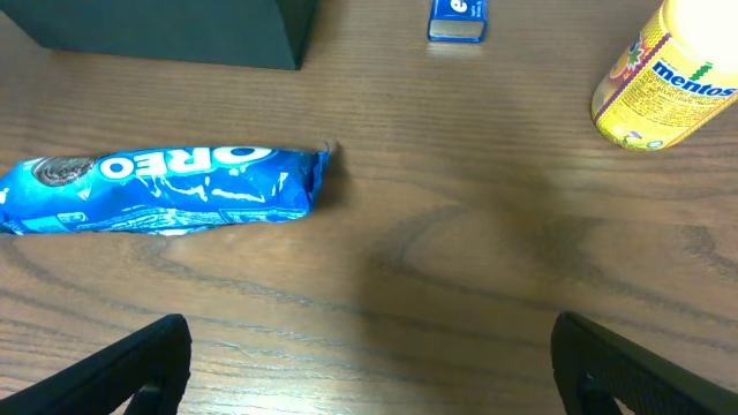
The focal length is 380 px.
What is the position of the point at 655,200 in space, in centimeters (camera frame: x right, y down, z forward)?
(16.8, -0.3, 21.4)

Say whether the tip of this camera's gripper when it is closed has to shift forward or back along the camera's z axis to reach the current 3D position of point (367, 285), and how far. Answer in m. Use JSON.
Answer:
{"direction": "forward", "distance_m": 0.109}

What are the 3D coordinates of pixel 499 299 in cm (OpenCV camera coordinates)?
(7.1, 4.9, 19.8)

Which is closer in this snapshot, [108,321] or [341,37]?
[108,321]

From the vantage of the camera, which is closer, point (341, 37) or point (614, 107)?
point (614, 107)

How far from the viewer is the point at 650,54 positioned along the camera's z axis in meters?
0.181

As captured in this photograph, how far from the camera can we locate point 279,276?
0.208m

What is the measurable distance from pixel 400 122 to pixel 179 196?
138 mm

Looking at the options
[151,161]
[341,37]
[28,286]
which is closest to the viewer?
[151,161]

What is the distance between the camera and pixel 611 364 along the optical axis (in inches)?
2.78

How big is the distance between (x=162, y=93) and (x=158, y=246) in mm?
113

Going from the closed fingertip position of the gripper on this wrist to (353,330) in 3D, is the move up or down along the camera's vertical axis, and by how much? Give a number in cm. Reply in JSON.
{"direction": "down", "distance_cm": 3.0}

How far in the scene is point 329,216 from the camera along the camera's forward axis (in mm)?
220

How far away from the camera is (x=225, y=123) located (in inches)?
9.78

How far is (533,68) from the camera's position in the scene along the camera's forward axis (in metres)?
0.255

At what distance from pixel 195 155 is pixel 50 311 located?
125 mm

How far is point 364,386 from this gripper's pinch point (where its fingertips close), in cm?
10.5

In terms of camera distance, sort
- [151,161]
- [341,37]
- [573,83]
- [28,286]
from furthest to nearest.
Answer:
[341,37] > [573,83] > [28,286] > [151,161]

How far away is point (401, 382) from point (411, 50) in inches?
8.45

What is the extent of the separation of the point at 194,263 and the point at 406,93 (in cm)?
17.0

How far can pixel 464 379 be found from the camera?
184 millimetres

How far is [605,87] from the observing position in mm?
218

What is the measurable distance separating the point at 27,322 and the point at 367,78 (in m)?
0.247

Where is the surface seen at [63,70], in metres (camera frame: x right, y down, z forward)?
(-0.223, -0.100, 0.274)

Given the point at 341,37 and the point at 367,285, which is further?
the point at 341,37

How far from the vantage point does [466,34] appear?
0.257m

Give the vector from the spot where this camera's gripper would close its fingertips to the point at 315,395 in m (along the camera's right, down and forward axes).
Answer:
(-0.025, 0.059, 0.089)
